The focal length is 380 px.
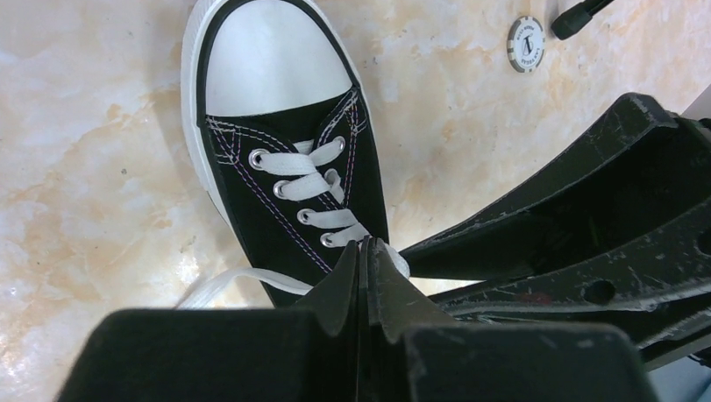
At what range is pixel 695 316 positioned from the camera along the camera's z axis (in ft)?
0.365

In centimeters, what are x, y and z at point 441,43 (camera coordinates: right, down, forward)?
(5.6, -10.2, 24.3)

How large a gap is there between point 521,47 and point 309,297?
26.7 centimetres

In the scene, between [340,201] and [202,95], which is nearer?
[202,95]

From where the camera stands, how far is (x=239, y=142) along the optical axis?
0.512 ft

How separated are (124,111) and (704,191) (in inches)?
8.66

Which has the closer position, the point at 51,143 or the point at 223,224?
the point at 51,143

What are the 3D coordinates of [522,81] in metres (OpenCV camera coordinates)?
(0.130, -0.093, 0.289)

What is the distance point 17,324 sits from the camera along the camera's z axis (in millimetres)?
164

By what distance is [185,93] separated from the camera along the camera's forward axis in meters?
0.157

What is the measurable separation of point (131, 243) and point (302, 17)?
0.128 m

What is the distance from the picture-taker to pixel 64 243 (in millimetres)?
165

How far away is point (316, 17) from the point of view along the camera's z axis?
0.163 m

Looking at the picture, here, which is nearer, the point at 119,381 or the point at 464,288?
the point at 119,381

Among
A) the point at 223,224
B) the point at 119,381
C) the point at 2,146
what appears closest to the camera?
the point at 119,381

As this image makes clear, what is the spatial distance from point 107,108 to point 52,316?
0.311 feet

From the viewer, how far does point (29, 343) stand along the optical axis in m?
0.167

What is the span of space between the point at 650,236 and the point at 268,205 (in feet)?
0.468

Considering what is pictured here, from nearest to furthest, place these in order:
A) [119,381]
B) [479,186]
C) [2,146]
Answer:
[119,381] < [2,146] < [479,186]

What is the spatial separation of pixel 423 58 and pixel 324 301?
197 millimetres

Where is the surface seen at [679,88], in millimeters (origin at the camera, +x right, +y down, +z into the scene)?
(378, -131, 425)

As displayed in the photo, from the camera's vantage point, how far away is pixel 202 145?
6.32 inches

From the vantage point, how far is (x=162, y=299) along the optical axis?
19.1 cm
